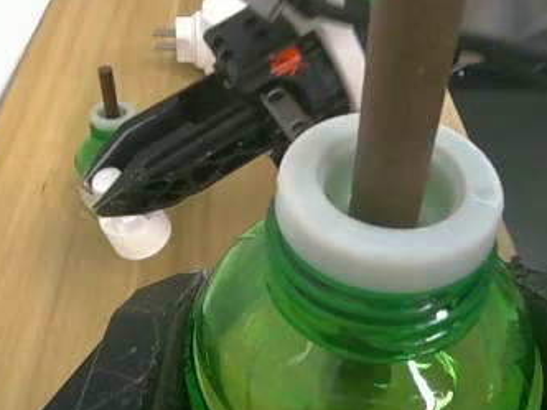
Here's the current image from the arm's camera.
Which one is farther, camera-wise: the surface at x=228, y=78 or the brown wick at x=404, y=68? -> surface at x=228, y=78
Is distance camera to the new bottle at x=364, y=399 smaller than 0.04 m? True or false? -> false
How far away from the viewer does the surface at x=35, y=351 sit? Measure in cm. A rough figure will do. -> 26
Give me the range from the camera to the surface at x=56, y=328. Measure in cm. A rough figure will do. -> 27
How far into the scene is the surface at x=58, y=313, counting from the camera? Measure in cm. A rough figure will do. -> 28
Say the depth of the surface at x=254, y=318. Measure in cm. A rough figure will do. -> 7
